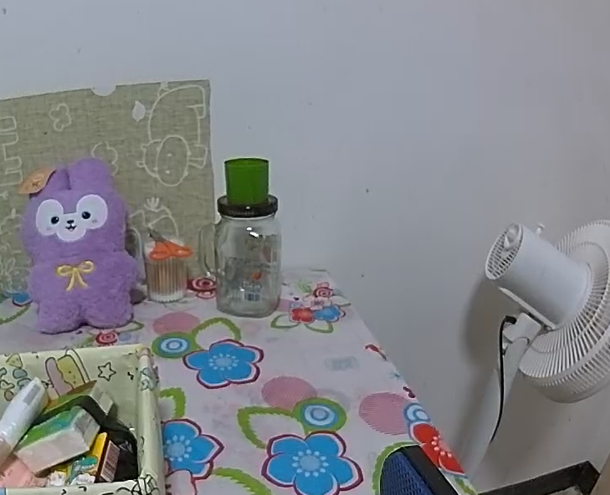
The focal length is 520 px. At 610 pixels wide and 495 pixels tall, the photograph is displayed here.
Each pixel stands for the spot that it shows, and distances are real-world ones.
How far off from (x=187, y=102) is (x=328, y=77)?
20.0cm

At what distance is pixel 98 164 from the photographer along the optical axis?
2.071ft

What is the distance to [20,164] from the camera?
61.6cm

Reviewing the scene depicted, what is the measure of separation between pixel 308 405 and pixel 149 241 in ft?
1.071

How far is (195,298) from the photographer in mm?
664

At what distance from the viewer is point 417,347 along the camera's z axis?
0.891 m

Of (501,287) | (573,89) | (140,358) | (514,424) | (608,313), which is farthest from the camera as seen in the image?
(514,424)

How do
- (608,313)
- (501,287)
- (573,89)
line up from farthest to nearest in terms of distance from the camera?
(573,89)
(501,287)
(608,313)

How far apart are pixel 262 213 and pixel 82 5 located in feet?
1.188

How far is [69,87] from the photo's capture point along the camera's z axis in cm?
60.6

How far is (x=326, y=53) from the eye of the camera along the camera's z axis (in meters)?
0.689

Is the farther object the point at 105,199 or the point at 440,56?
the point at 440,56

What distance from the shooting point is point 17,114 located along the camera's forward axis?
593 mm

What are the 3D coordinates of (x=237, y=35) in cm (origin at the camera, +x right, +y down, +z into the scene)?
(-7.7, -28.5, 64.8)

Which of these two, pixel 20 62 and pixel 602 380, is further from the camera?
pixel 602 380

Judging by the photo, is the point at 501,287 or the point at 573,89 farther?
the point at 573,89

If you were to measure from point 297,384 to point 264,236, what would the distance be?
18.5 centimetres

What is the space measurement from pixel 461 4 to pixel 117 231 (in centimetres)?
61.6

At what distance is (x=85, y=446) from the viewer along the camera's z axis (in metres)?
0.290

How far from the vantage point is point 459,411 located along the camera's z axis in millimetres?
979

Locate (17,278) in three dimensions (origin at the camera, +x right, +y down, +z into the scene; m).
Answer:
(-0.412, 0.040, 0.660)

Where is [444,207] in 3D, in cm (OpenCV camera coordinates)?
(22.9, -6.6, 81.6)

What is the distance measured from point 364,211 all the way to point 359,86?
185 millimetres
